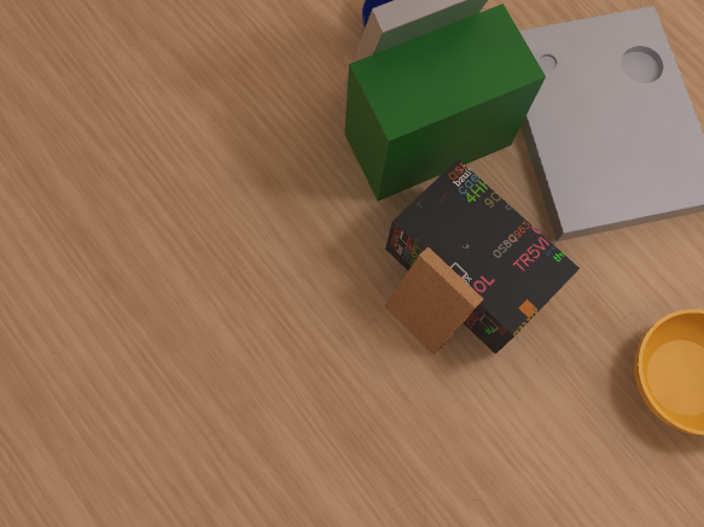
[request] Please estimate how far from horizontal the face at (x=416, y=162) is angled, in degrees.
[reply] 90
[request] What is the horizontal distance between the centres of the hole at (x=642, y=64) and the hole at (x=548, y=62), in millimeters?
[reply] 81
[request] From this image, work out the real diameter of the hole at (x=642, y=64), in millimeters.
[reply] 36
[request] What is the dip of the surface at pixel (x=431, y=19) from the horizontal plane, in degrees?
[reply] 79
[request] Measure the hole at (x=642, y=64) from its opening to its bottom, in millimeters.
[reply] 9
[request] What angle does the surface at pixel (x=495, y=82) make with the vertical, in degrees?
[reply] 90
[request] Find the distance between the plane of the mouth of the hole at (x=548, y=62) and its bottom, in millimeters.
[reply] 4
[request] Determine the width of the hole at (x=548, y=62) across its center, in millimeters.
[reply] 15
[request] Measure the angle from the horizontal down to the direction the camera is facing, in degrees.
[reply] 73
